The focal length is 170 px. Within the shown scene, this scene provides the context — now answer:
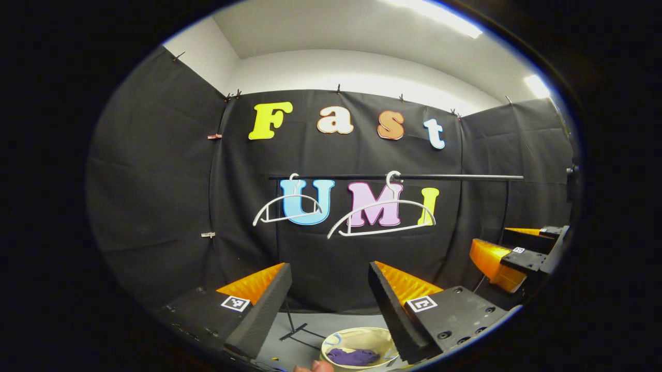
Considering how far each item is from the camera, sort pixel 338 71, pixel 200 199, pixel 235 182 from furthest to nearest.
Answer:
pixel 338 71
pixel 235 182
pixel 200 199

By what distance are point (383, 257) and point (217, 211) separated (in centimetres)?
113.9

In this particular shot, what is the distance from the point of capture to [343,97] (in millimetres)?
1031

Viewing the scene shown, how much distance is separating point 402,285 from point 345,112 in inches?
45.56

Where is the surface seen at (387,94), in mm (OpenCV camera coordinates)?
(467, -871, 1079)

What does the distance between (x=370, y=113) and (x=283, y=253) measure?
123.6 centimetres

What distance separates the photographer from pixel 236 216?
947 millimetres

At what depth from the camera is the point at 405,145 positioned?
1.051 m

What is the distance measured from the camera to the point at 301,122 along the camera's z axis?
1002mm

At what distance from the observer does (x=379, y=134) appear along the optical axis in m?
1.042

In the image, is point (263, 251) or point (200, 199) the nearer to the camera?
point (200, 199)

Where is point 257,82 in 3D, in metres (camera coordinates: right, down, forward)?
(-0.649, -1.085, 1.085)

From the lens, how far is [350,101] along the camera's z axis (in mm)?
1033

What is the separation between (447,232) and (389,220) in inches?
21.82

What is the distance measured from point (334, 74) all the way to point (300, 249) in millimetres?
1577

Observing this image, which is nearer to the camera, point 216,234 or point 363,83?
point 216,234

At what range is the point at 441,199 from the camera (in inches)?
38.96

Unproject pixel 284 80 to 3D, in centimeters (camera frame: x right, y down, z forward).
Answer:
(-39.1, -106.2, 109.7)

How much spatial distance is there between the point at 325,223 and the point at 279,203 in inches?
12.08

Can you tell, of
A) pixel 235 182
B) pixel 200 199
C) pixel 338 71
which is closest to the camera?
pixel 200 199

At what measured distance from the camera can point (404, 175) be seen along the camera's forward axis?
43.6 centimetres

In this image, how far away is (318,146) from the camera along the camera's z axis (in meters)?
1.011
